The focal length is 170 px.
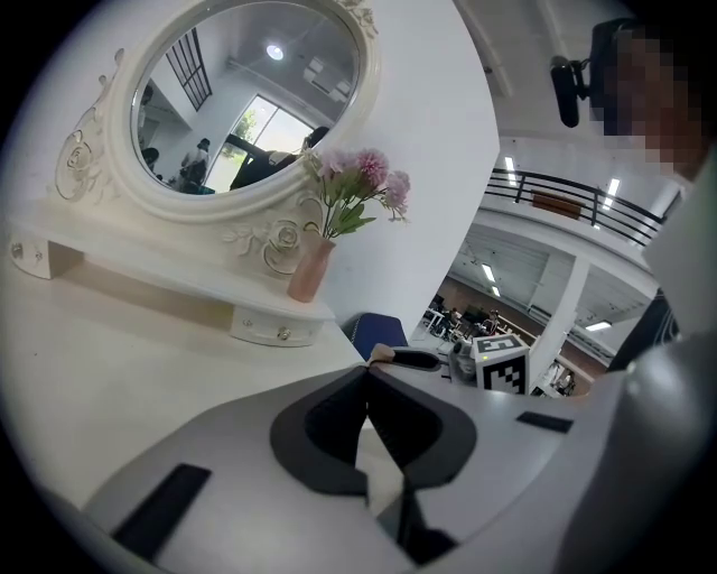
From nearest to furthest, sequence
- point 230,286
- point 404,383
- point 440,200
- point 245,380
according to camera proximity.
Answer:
point 404,383
point 245,380
point 230,286
point 440,200

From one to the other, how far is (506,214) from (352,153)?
10.372 feet

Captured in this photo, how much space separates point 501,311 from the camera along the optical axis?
443.5 cm

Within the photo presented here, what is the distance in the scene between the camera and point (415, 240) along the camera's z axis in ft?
1.984

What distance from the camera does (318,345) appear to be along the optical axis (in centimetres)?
37.7

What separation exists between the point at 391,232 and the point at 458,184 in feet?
1.410

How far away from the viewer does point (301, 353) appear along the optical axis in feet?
1.055

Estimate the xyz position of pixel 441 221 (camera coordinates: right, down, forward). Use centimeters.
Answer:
(34.1, -27.3, 64.5)

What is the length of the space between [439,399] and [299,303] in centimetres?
29.5

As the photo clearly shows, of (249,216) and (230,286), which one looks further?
(249,216)

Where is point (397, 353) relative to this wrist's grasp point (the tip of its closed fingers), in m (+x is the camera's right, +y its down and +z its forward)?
(0.046, 0.047, 0.128)

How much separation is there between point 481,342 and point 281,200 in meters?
0.411

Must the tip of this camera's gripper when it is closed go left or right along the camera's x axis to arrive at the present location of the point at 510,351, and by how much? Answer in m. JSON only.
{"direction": "right", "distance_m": 0.154}

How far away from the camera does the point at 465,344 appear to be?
0.200 metres

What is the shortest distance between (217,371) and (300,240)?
28.7cm

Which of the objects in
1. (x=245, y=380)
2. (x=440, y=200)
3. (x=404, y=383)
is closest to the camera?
(x=404, y=383)

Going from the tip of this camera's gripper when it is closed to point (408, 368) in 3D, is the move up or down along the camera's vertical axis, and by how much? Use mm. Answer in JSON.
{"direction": "down", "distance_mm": 48}

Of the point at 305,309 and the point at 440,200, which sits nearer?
the point at 305,309

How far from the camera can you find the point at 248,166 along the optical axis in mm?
250

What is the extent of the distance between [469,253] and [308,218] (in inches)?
180.95

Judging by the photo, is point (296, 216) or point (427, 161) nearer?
point (296, 216)

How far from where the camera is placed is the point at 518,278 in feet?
11.175

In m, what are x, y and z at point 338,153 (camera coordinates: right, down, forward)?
(-0.031, -0.189, 0.202)

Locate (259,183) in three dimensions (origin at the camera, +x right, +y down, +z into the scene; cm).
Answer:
(-18.5, -18.9, 25.4)

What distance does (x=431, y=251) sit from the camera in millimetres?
692

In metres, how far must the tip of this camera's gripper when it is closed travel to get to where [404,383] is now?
0.031

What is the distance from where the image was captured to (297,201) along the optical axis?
31.2 centimetres
